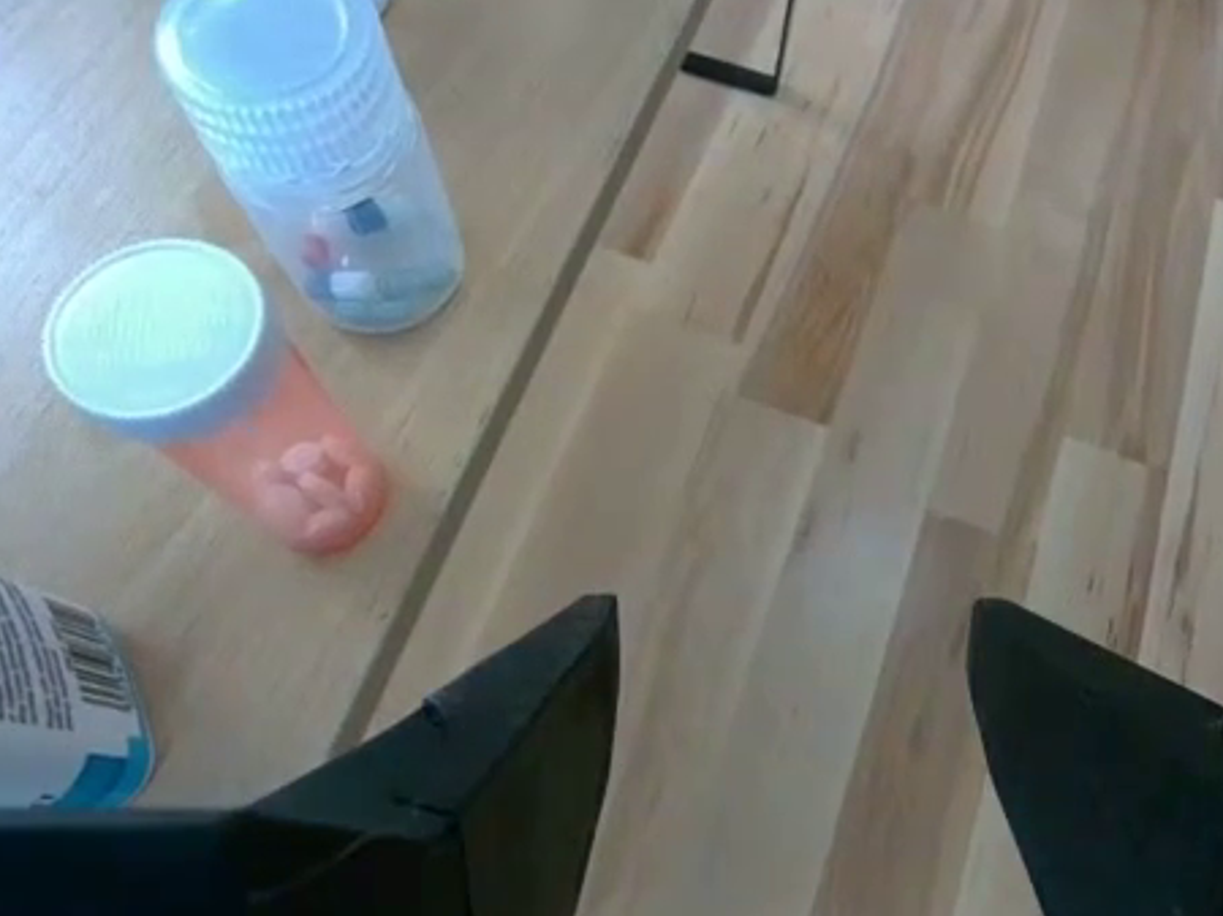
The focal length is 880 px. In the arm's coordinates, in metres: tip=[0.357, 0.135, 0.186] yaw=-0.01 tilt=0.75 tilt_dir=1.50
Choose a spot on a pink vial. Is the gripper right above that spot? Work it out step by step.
Pink vial: pixel (172, 360)
Where the gripper would land: (731, 783)
Error right in the image ≈ -0.082 m
Error up in the image ≈ 0.033 m
Image right, in the arm's axes = (cos(yaw), sin(yaw)) = (cos(-0.01), sin(-0.01)) = (1.000, -0.010)
Image up, in the arm's axes = (-sin(yaw), cos(yaw)) = (0.010, 1.000)
Move = error right · image right + error up · image up = -0.082 · (1.000, -0.010) + 0.033 · (0.010, 1.000) = (-0.082, 0.034) m
New position = tip + move = (0.357, 0.135) + (-0.082, 0.034) = (0.275, 0.169) m
Distance to move = √((-0.082)² + 0.034²) = 0.089 m
Lined up (within 0.02 m)? 0.089 ≥ 0.02, so no
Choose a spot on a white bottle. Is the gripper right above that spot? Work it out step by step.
White bottle: pixel (275, 61)
Where the gripper would land: (731, 783)
Error right in the image ≈ -0.080 m
Error up in the image ≈ 0.085 m
Image right, in the arm's axes = (cos(yaw), sin(yaw)) = (cos(-0.01), sin(-0.01)) = (1.000, -0.010)
Image up, in the arm's axes = (-sin(yaw), cos(yaw)) = (0.010, 1.000)
Move = error right · image right + error up · image up = -0.080 · (1.000, -0.010) + 0.085 · (0.010, 1.000) = (-0.079, 0.086) m
New position = tip + move = (0.357, 0.135) + (-0.079, 0.086) = (0.278, 0.221) m
Distance to move = √((-0.079)² + 0.086²) = 0.117 m
Lined up (within 0.02 m)? 0.117 ≥ 0.02, so no
